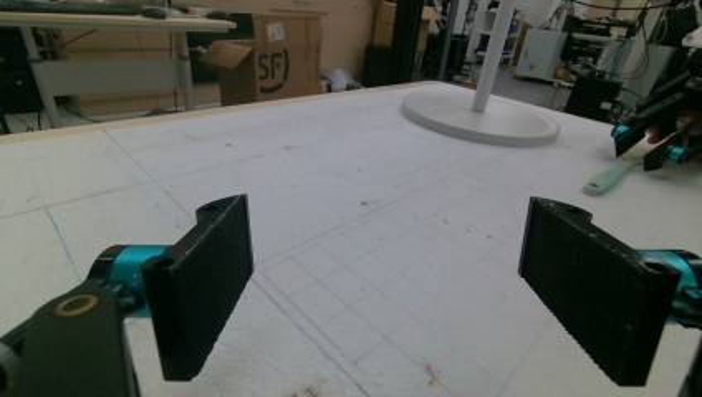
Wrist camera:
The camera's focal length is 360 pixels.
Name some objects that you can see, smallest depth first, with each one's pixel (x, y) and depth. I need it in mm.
white desk: [386, 247], 224 mm
light green brush: [608, 179], 353 mm
white round stand: [502, 123], 477 mm
white desk: [52, 80], 1508 mm
brown cardboard box: [282, 60], 1884 mm
gray metal cabinet: [542, 48], 3667 mm

